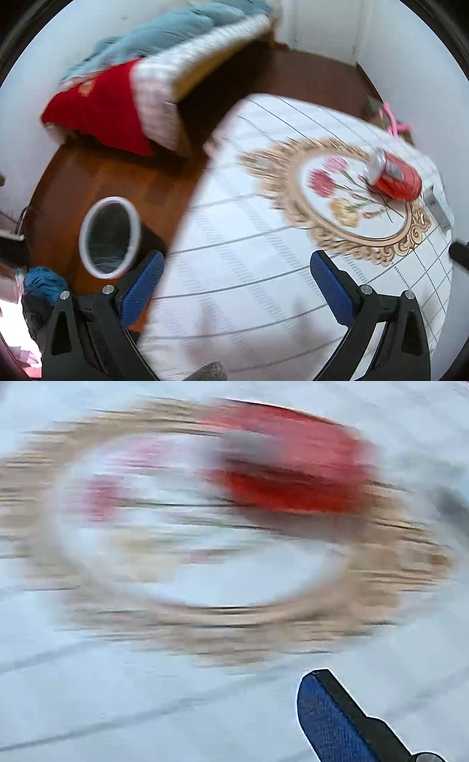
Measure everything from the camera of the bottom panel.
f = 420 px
The can at 297,474 appears at a camera distance of 25.4 cm.
The surface at 39,436 appears at a camera distance of 32.7 cm.
The real-world distance between the surface at 39,436 and the surface at 267,390 is approximately 20.4 cm.
As for the surface at 267,390 and the surface at 242,756, the farther away is the surface at 267,390.
The surface at 461,573 appears at a camera distance of 28.8 cm.
The surface at 312,454 is at a depth of 25.4 cm.
The camera sees the surface at 3,485 at a depth of 30.7 cm.
The distance between the lens and the surface at 253,388 is 34.7 cm.
